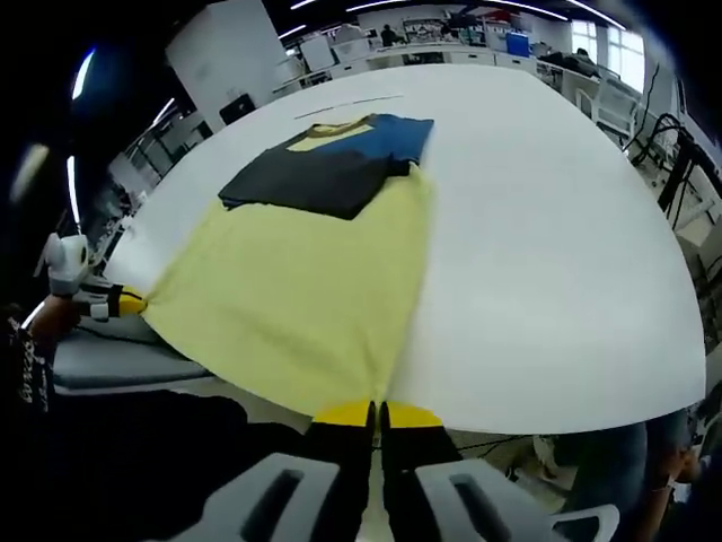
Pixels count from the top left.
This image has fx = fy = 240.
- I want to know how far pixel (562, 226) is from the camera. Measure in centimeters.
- approximately 15.2 cm
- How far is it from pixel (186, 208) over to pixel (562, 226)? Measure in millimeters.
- approximately 672 mm
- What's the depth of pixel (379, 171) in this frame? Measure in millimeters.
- approximately 234 mm
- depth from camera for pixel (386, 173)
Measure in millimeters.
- approximately 232 mm
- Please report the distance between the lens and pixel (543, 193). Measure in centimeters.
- approximately 17.4 cm
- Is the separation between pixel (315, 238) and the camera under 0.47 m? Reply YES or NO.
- YES
